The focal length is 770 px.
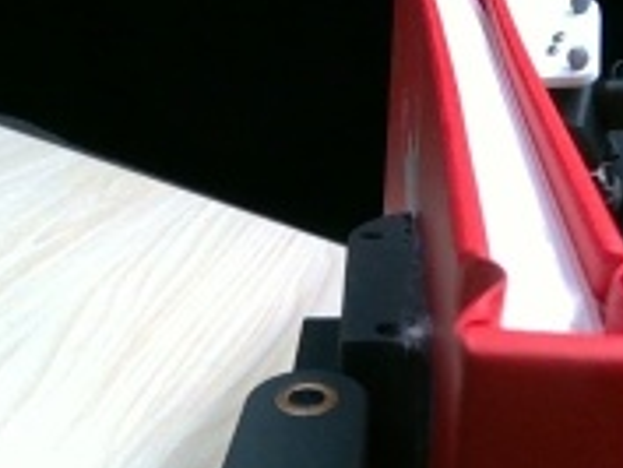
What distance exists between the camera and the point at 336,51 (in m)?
1.361

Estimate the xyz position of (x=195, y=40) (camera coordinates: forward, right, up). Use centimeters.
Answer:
(147.1, -21.4, 36.6)

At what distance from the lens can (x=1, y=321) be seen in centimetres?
44.5

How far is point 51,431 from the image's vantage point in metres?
0.384

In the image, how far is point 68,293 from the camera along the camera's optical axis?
480mm

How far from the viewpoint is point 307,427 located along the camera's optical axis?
0.227ft

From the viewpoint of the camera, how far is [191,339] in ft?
1.522

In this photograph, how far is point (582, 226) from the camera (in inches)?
2.60

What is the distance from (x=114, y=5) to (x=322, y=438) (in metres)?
1.563

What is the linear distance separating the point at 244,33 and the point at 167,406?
111.2 cm

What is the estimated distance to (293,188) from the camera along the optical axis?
150.0 cm

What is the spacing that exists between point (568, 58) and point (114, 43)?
1.415 meters

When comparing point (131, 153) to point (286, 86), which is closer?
point (286, 86)

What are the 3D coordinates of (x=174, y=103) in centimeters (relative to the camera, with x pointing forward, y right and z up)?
(154.2, -26.5, 25.7)

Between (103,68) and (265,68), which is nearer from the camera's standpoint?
(265,68)

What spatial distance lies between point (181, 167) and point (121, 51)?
0.253 metres

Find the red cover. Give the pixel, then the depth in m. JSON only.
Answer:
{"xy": [529, 420], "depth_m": 0.053}

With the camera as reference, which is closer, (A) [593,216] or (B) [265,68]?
(A) [593,216]
